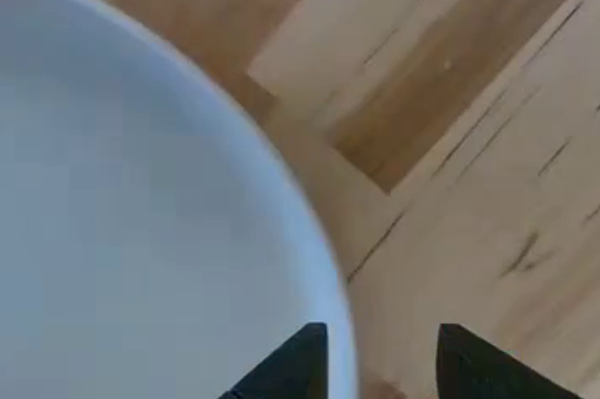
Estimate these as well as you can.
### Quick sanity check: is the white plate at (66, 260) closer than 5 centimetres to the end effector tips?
No.

